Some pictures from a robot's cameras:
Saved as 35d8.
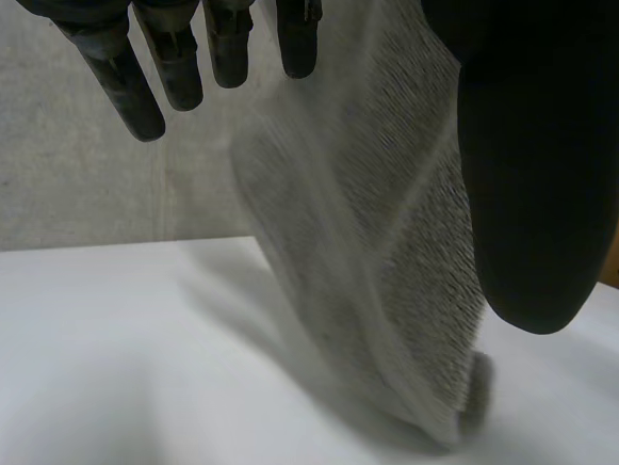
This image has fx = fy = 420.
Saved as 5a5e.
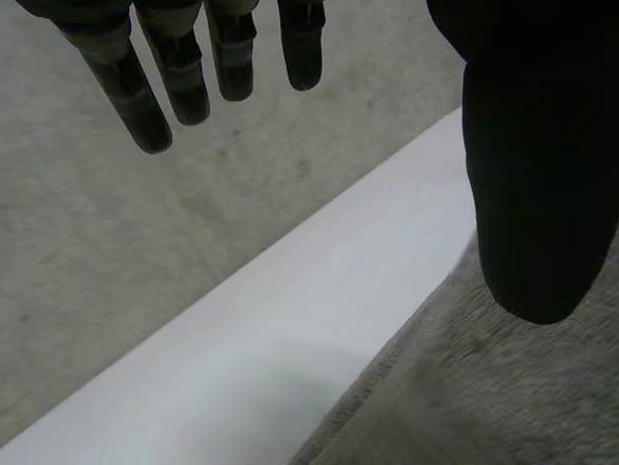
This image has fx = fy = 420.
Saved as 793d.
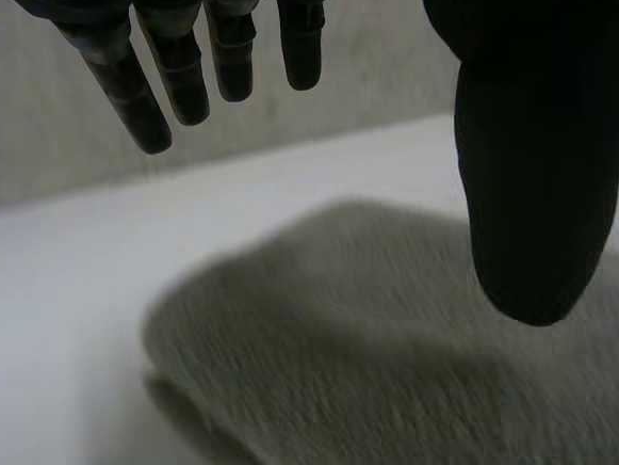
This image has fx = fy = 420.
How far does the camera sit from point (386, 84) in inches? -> 32.1 in from the camera.
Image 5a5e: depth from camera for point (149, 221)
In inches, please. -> It's roughly 20.9 in from the lens.
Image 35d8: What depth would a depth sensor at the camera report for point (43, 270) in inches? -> Approximately 22.1 in.
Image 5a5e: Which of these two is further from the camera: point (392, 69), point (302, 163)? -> Point (392, 69).
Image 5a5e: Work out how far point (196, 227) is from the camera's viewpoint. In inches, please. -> It's 22.3 in away.
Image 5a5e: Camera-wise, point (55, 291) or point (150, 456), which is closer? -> Point (150, 456), by the look of it.
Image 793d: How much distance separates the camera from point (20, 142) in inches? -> Its depth is about 20.9 in.
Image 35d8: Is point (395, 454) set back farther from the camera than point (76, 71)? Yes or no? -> No
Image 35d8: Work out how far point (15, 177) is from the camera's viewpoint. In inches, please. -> It's 23.3 in away.
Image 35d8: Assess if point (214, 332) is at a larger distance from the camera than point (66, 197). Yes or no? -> No
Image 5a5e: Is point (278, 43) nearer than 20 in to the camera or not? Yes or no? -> No
